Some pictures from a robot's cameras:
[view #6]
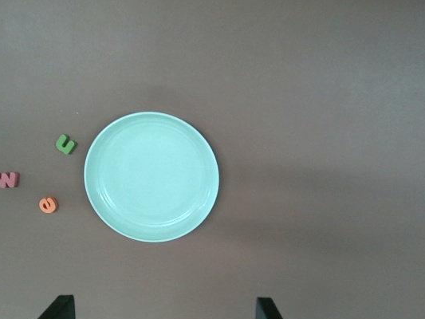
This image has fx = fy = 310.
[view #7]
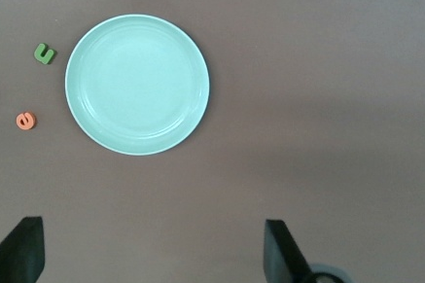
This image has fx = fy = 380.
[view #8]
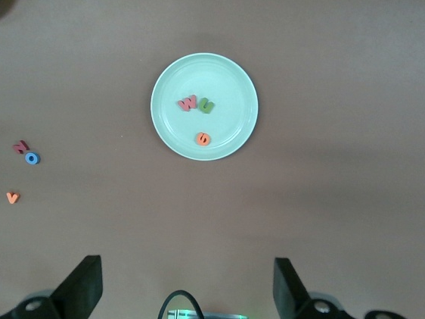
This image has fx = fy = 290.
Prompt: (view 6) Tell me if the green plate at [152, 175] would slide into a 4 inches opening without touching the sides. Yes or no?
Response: no

